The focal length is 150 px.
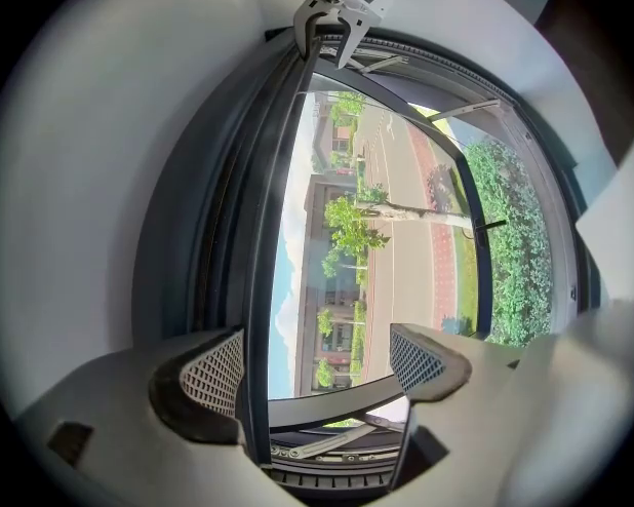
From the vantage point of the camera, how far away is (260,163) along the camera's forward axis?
0.401 ft

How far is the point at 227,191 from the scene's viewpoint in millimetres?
114

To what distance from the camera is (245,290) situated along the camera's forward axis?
0.353ft

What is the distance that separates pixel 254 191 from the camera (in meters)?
0.119

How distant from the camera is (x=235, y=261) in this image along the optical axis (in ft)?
0.355

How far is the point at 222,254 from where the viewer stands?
10.6 centimetres

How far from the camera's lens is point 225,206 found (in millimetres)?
112

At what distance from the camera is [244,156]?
0.119 metres
